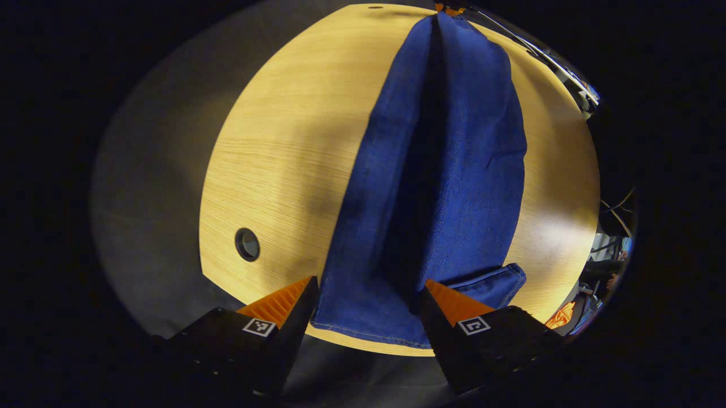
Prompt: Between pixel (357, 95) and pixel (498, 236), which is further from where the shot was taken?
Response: pixel (357, 95)

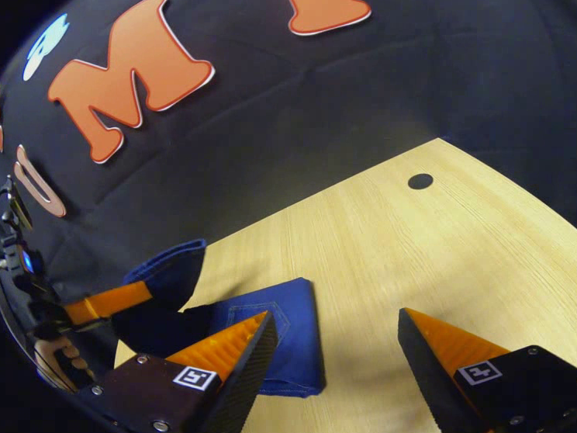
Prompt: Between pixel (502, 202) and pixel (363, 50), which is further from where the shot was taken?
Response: pixel (363, 50)

